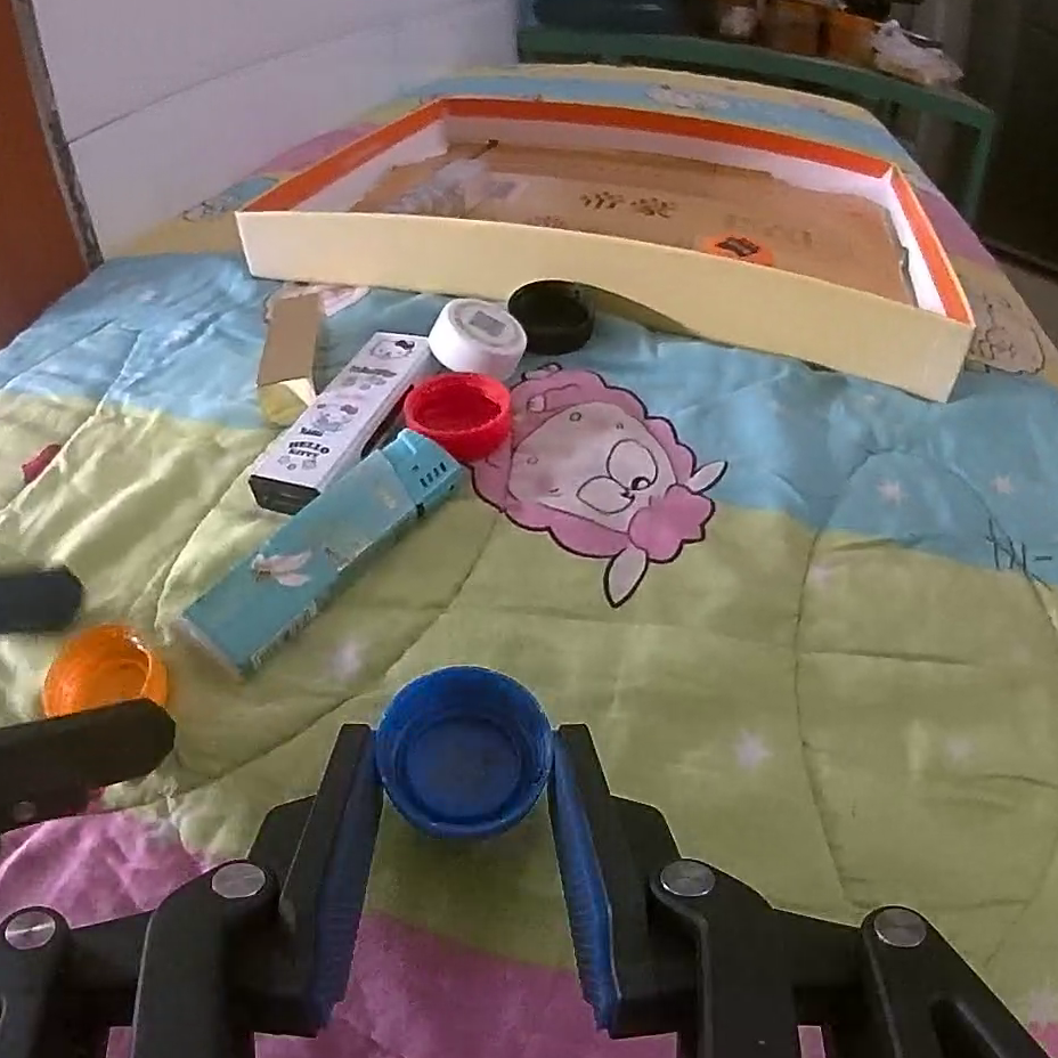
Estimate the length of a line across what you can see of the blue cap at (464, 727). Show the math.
Physical span ≈ 2.9 cm
Edge pixels: (464, 667), (464, 838)
Span in the image = 838 − 667 = 171 px
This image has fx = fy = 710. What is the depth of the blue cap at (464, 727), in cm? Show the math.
Depth = focal length × physical span ÷ span in the image = 710 × 2.9 ÷ 171 = 12.0 cm
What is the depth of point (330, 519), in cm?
17.0
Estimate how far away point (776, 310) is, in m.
0.214
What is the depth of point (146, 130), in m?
0.333
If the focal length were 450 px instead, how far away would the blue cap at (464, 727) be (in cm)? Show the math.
Depth = focal length × physical span ÷ span in the image = 450 × 2.9 ÷ 171 = 7.6 cm
